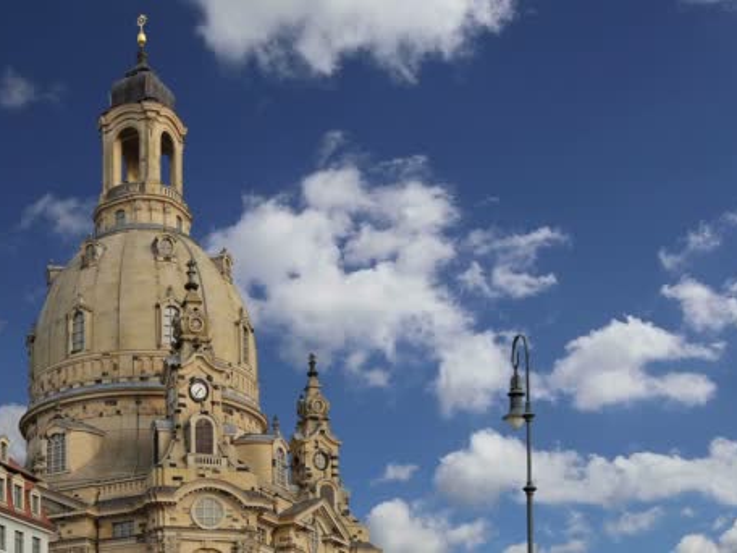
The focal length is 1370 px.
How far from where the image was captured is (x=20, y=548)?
63.4 meters

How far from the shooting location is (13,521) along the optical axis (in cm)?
6287

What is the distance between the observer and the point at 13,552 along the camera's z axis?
206 feet

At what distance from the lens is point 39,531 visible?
65.3m

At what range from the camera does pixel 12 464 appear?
66.0 m

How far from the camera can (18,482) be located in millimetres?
64214
